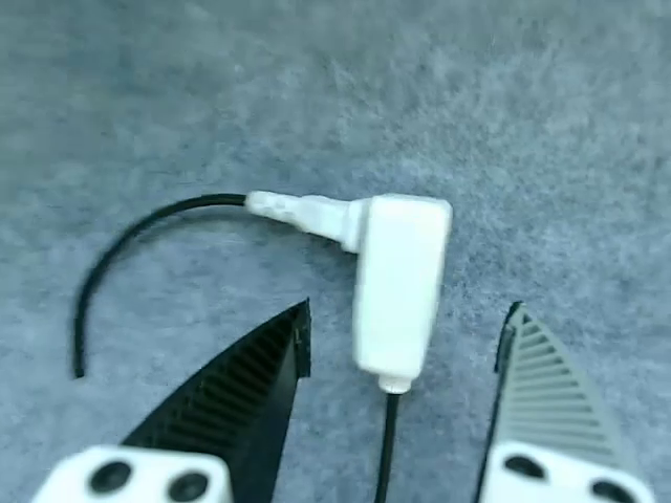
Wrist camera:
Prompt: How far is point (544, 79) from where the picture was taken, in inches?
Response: 5.2 inches or so.

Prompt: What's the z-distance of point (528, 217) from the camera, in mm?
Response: Roughly 139 millimetres from the viewpoint.

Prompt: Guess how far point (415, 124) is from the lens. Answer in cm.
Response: Around 14.3 centimetres.

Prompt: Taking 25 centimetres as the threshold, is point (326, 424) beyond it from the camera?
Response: No

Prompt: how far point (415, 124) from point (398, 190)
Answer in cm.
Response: Just about 2.0 centimetres.

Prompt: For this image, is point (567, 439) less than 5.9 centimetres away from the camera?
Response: No

